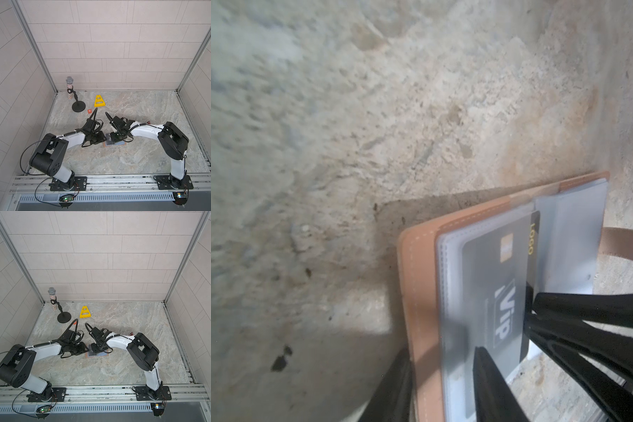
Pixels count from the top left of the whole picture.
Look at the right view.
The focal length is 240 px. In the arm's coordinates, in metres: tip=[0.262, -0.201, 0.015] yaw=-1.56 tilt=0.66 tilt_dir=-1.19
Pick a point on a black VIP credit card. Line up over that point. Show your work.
Black VIP credit card: at (497, 292)
Spot straight below the gripper: (442, 357)
Gap right in the image ≈ 0.028 m
Gap up in the image ≈ 0.019 m
Image right, in the arm's axes = (cos(yaw), sin(yaw)) = (cos(-1.56), sin(-1.56)) = (0.011, -1.000)
Image up, in the arm's axes = (-sin(yaw), cos(yaw)) = (1.000, 0.011)
Move = gap right * image right + gap up * image up = 0.028 * (0.011, -1.000) + 0.019 * (1.000, 0.011) = (0.019, -0.028) m
Target = tip + move = (0.262, -0.201) + (0.019, -0.028) = (0.281, -0.229) m
Distance to move = sqrt(0.019^2 + (-0.028)^2) = 0.034 m
Lined up before the move (within 0.02 m)? 0.034 >= 0.02, so no
